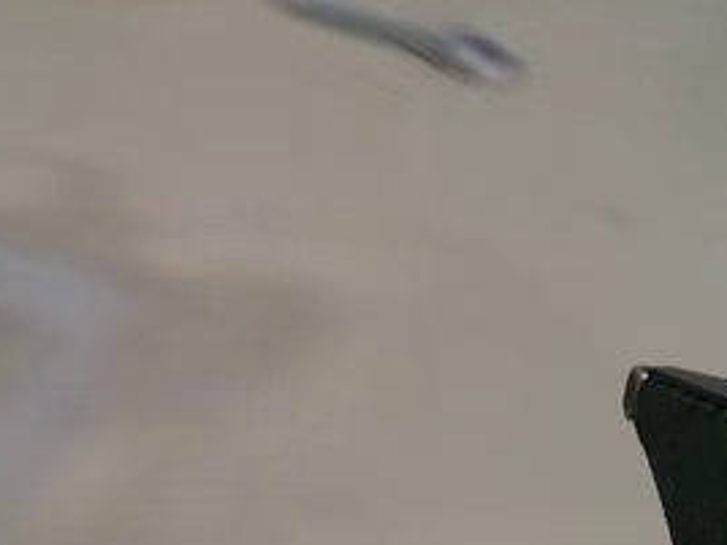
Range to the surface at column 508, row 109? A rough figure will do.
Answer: 49 cm
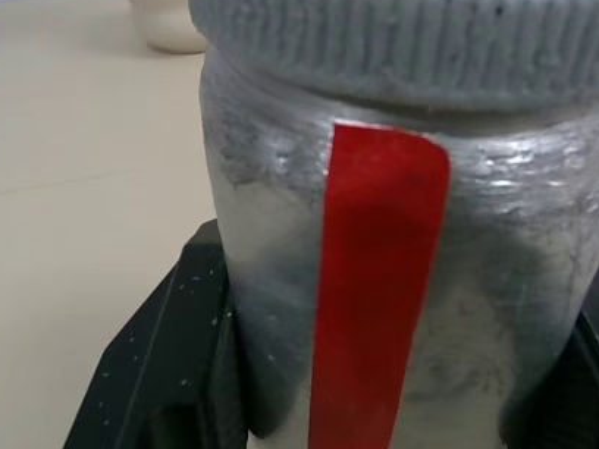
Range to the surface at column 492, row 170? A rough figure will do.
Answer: 5 cm
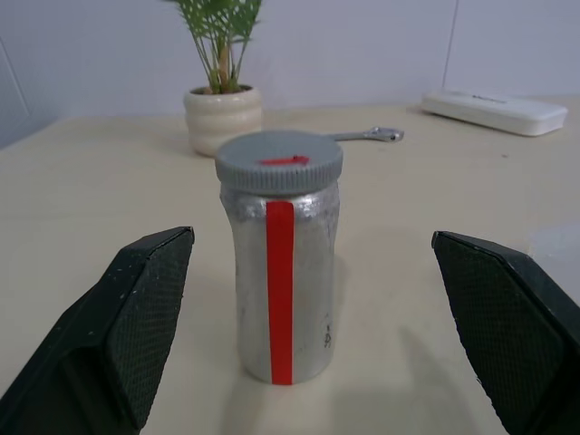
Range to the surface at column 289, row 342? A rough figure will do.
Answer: 16 cm
